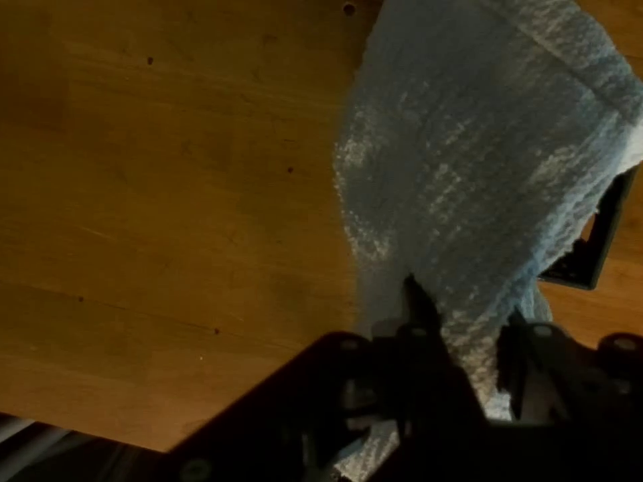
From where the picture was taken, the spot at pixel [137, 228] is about 463 millimeters away.
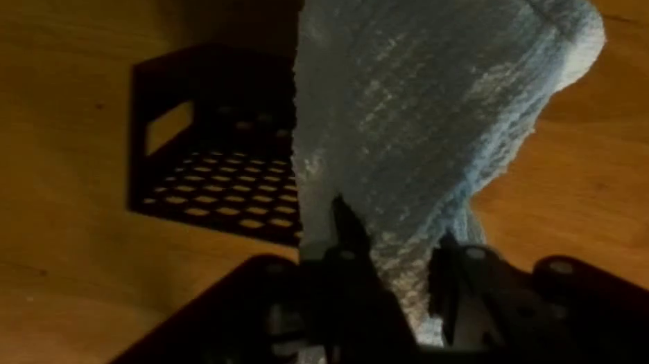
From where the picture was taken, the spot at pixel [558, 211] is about 393 millimeters away.
